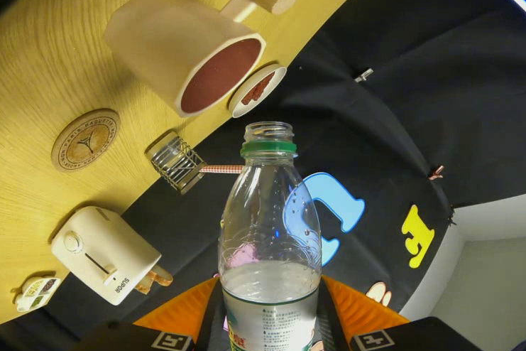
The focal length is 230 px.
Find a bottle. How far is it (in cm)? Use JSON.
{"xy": [270, 251], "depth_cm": 10.2}
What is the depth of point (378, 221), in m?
0.956
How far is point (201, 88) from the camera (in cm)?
15.1
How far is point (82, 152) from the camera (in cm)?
20.5
